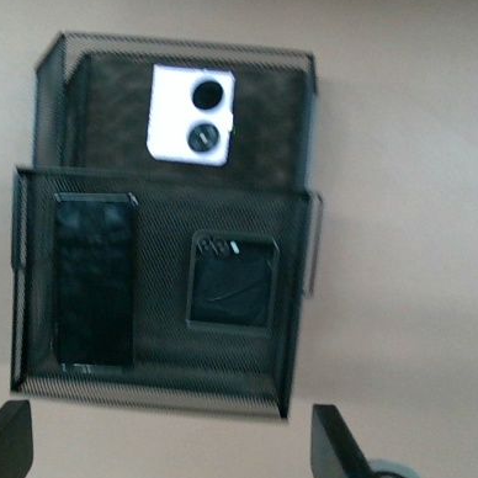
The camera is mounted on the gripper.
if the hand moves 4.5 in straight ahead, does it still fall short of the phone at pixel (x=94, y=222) Yes
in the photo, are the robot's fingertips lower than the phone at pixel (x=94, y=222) Yes
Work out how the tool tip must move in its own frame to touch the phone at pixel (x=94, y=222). 3.3 in left, 1.9 in up, 9.9 in forward
